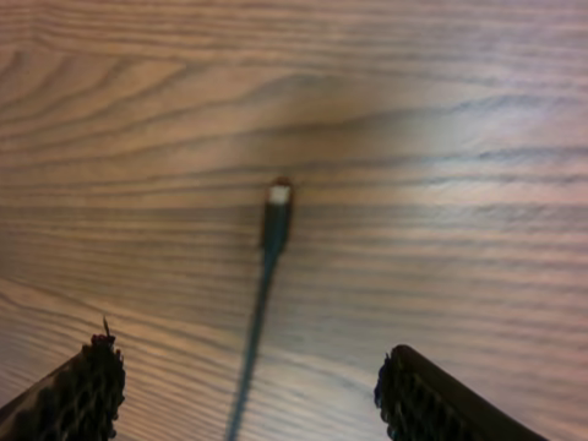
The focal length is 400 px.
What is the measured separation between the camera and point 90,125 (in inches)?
7.24

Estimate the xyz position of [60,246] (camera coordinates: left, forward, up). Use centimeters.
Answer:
(12.2, 19.7, -1.4)

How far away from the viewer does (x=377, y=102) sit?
158 millimetres

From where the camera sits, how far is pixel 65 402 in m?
0.064

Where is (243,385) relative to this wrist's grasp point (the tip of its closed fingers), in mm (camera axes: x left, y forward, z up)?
(16, 93, -44)

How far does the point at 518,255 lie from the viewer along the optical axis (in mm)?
156

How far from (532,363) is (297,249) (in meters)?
0.101

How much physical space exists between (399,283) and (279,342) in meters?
0.059

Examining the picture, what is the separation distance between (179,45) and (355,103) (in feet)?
0.266

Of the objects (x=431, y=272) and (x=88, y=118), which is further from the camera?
(x=88, y=118)

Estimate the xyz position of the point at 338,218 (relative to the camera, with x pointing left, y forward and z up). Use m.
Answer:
(-0.018, 0.167, 0.001)

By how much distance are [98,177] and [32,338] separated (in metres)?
0.103

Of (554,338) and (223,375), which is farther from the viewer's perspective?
(223,375)

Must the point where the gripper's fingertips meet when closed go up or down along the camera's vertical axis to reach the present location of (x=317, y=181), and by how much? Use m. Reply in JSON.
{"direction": "up", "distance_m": 0.051}

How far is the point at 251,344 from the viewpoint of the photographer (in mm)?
183

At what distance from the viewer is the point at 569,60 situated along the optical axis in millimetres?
145

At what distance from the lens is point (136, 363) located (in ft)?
0.647

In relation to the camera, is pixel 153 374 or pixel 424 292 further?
pixel 153 374

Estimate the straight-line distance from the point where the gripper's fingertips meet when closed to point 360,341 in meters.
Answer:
0.088

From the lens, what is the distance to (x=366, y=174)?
0.163m

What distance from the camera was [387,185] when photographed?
162mm

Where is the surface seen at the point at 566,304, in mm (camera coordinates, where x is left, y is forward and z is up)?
(-101, 156, -31)

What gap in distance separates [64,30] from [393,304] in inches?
7.74

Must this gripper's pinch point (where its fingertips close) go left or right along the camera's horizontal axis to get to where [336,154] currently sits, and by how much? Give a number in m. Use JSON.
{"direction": "right", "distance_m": 0.025}

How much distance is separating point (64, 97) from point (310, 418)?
19.3cm
